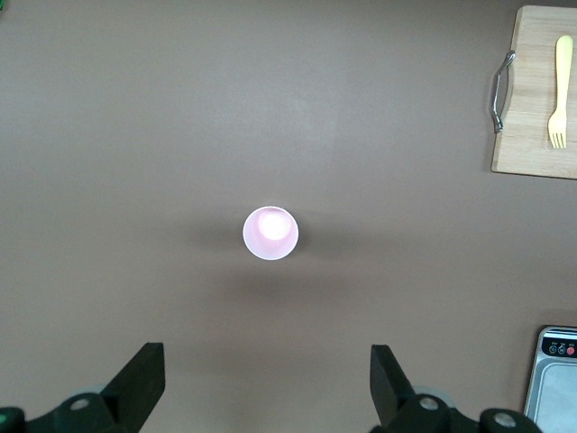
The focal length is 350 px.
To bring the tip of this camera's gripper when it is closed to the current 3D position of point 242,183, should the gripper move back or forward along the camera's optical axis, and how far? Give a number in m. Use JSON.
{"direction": "forward", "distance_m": 0.390}

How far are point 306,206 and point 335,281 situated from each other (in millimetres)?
136

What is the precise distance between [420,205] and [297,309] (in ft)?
0.871

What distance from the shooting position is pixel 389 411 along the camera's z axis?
0.121m

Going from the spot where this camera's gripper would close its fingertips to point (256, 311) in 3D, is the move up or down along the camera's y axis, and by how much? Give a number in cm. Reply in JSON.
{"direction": "down", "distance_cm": 9.2}

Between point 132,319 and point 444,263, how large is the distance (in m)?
0.534

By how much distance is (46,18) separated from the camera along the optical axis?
516 millimetres

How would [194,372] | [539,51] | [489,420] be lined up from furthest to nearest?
[194,372], [539,51], [489,420]

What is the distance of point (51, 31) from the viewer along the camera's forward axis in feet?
1.701

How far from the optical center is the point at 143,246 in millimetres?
573

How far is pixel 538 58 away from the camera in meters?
0.513

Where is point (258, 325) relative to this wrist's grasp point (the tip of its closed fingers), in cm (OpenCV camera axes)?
(-4.6, 11.6, 43.0)

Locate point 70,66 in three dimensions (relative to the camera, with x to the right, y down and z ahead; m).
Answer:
(-0.335, -0.234, 0.526)

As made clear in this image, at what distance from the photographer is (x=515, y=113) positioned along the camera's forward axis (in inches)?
20.70

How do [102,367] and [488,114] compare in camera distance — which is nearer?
[488,114]

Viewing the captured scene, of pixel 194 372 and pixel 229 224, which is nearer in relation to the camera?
pixel 229 224

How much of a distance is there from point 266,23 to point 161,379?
1.681ft

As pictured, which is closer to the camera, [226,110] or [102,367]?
[226,110]

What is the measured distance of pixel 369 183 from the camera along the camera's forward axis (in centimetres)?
55.3

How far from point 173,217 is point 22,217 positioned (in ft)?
0.817

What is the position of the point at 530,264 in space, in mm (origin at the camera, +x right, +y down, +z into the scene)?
(396, 73, 573)

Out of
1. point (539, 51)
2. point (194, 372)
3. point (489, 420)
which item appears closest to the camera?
point (489, 420)

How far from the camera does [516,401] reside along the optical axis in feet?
2.017

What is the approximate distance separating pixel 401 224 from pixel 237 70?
0.350 metres

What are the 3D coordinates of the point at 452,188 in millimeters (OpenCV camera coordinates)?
(255, -51, 553)

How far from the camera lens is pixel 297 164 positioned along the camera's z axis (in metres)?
0.548

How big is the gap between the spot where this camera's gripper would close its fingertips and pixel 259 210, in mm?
363
